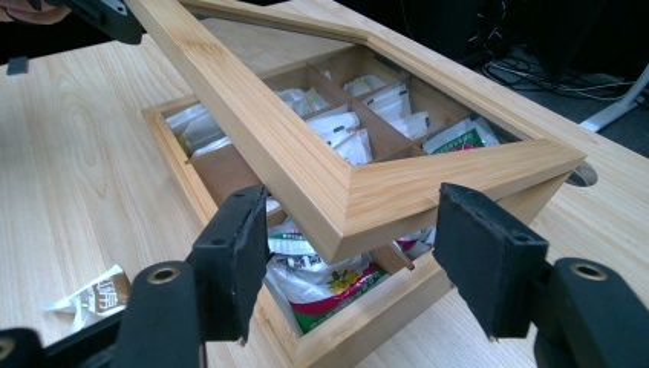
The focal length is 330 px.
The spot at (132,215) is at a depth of 0.282 m.
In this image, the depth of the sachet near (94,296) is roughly 0.207 m.
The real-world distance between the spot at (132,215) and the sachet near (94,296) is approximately 0.089 m.
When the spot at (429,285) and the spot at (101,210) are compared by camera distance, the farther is the spot at (101,210).
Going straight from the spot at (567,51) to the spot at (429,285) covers 1.714 m.
